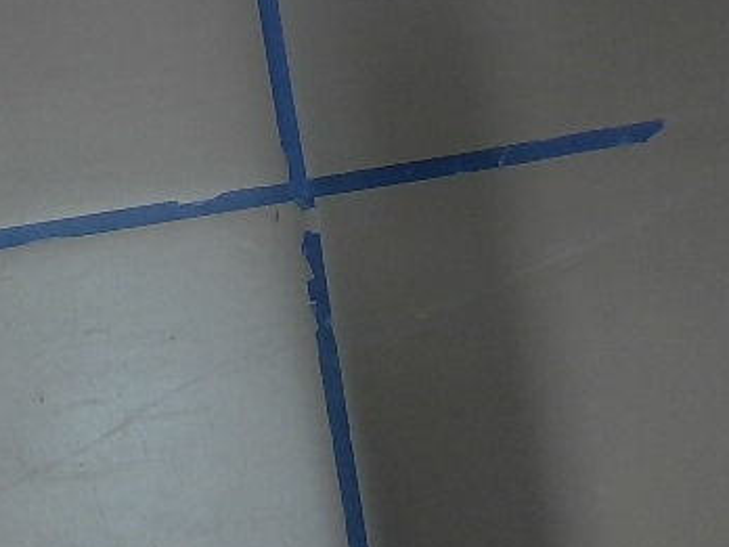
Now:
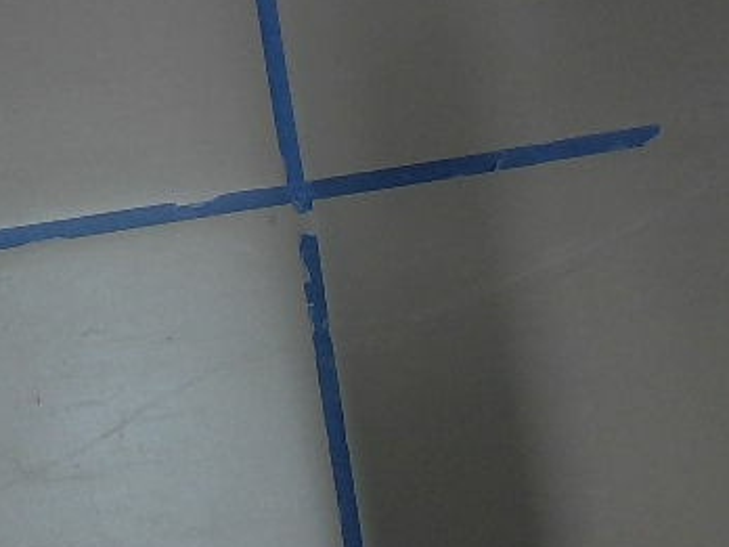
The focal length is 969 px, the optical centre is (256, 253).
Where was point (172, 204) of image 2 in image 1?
[174, 202]
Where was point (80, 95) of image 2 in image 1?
[82, 94]
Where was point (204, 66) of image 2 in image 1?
[205, 63]
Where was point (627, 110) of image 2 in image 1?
[630, 105]
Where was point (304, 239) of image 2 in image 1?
[307, 237]
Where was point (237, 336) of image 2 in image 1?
[240, 334]
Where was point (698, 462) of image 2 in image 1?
[704, 459]
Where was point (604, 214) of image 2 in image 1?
[608, 211]
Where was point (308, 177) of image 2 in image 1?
[310, 174]
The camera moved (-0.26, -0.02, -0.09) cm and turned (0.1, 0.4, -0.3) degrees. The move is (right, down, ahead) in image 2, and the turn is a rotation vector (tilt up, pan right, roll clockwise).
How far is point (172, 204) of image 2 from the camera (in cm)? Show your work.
Match in image 1: (174, 202)
Lens distortion: small
Without the rotation = (174, 202) rotated by (-0.1, -0.4, 0.3) degrees = (167, 203)
Parallax in x = 167 - 172 = -5 px, too small to triangulate
Estimated depth ~ 49.5 cm
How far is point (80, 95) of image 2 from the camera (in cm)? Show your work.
Match in image 1: (82, 94)
Lens distortion: small
Without the rotation = (82, 94) rotated by (-0.1, -0.4, 0.3) degrees = (76, 95)
Parallax in x = 76 - 80 = -4 px, too small to triangulate
Estimated depth ~ 48.9 cm
